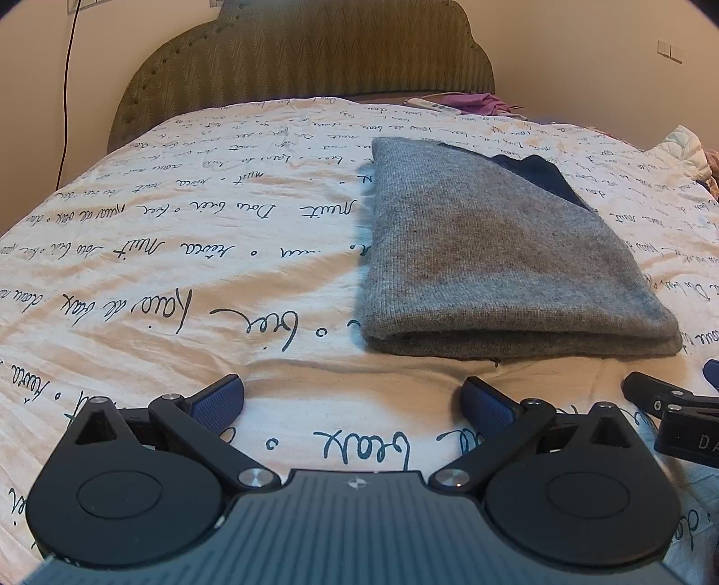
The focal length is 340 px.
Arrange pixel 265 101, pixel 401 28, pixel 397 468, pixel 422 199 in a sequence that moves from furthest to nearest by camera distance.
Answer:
pixel 401 28 > pixel 265 101 > pixel 422 199 > pixel 397 468

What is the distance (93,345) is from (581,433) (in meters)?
0.22

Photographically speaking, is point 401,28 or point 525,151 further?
point 401,28

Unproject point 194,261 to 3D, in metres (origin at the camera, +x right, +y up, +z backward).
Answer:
(-0.103, 0.027, -0.198)

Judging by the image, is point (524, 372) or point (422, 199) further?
point (422, 199)

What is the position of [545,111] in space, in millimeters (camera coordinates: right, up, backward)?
(1174, 1178, -1572)

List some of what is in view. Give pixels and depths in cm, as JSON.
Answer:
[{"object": "folded grey sweater", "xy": [494, 251], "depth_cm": 17.1}, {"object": "headboard", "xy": [309, 58], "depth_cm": 90.7}, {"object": "bed", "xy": [180, 251], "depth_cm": 20.7}]

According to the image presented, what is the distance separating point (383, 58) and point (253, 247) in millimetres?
1314

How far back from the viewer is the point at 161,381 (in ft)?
0.43

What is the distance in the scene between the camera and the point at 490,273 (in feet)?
0.53

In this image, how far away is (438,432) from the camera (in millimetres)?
121

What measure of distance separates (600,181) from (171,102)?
101.1 centimetres

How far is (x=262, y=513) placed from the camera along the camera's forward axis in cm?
5.0

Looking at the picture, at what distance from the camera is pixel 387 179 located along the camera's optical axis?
0.705 feet

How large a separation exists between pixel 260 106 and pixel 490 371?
2.374 ft

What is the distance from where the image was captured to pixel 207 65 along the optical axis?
2.337 feet

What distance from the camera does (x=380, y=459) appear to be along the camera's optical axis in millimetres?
113

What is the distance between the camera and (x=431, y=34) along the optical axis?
3.831 feet
